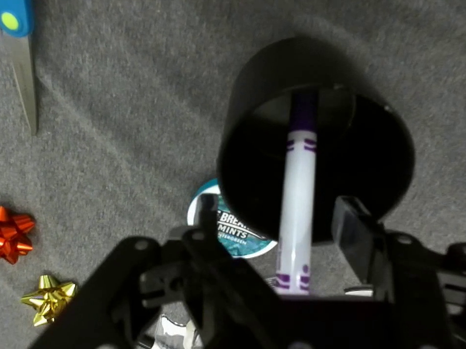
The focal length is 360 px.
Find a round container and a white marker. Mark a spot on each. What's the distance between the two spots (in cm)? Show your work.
Round container: at (364, 154), depth ≈ 19.4 cm
White marker: at (299, 179), depth ≈ 17.5 cm
Gap across the image ≈ 4.2 cm
Depth gap = 19.4 - 17.5 = 1.9 cm
Total distance = √(gap across the image² + depth gap²) = √(4.2² + 1.9²) = 4.6 cm
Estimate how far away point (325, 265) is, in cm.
32.4
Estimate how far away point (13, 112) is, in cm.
27.6
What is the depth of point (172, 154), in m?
0.280
